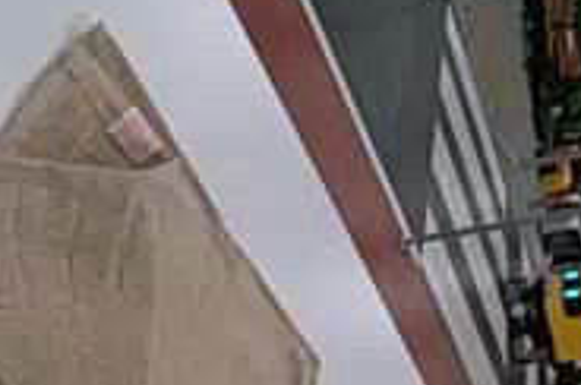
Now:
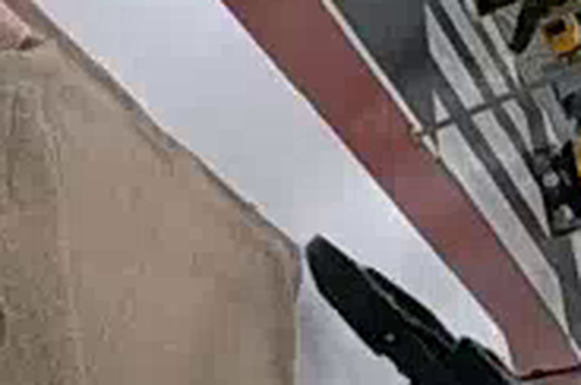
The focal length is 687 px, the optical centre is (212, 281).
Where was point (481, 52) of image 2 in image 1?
[478, 177]
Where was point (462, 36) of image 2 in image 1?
[464, 158]
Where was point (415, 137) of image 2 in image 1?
[403, 243]
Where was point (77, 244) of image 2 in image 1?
[157, 335]
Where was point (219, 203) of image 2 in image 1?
[265, 312]
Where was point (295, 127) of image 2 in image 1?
[332, 249]
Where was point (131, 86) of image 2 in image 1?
[215, 197]
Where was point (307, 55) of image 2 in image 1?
[320, 146]
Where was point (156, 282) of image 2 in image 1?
[207, 376]
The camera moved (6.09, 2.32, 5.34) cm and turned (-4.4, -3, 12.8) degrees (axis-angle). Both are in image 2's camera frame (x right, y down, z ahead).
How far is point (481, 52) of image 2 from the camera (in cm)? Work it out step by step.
Same point in image 1: (478, 177)
Lens distortion: small
With the camera's turn undone = (478, 177) rotated by (4.4, 3, -12.8) degrees = (488, 57)
Disparity in x = 488 − 481 = 7 px, too small to triangulate
Depth ≈ 561.0 cm
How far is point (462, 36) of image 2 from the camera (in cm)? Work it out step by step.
Same point in image 1: (464, 158)
Lens distortion: small
With the camera's turn undone = (464, 158) rotated by (4.4, 3, -12.8) degrees = (470, 41)
Disparity in x = 470 − 462 = 8 px, too small to triangulate
Depth ≈ 526.1 cm
